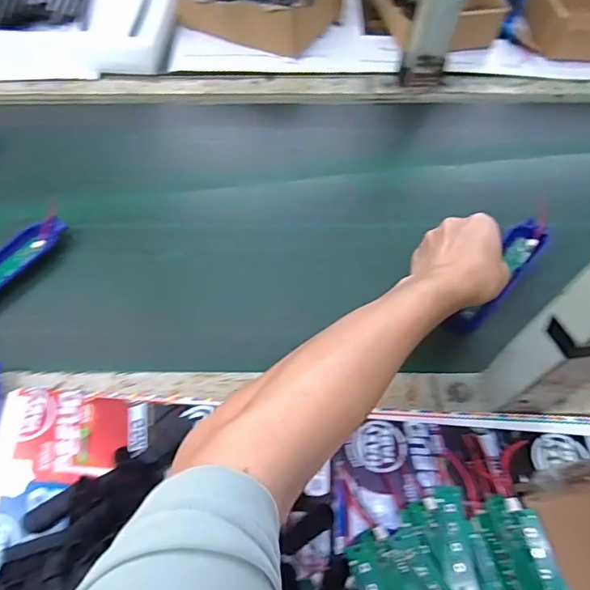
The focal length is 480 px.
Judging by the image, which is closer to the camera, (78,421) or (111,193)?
(78,421)

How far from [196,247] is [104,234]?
0.11 meters

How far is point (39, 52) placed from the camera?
0.66 metres

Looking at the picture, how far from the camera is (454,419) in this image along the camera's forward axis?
16.63 inches

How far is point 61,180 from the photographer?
21.50 inches

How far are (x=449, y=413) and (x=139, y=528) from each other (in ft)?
0.99

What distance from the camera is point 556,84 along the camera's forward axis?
722 mm

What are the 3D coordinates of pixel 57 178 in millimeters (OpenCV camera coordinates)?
(-286, -140, 546)

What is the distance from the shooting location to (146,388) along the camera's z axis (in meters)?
0.43

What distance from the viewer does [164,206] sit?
1.834ft

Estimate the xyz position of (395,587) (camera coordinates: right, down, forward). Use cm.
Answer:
(6.7, 20.4, 34.9)

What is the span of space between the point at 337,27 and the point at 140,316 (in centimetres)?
53.9

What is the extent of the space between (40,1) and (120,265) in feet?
1.48

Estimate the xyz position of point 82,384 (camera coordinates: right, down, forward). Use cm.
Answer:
(-19.4, 8.0, 41.9)

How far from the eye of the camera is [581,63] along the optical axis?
0.75 meters

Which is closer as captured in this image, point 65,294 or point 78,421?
point 78,421

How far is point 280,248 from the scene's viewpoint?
582 millimetres

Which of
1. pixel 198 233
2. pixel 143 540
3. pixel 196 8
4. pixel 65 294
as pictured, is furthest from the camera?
pixel 196 8

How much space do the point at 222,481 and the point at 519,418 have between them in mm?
310

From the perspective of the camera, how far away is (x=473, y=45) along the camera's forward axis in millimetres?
717

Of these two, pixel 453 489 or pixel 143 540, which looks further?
pixel 453 489

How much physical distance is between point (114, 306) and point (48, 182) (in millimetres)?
172

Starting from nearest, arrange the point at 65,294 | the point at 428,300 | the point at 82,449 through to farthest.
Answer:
the point at 428,300 < the point at 82,449 < the point at 65,294
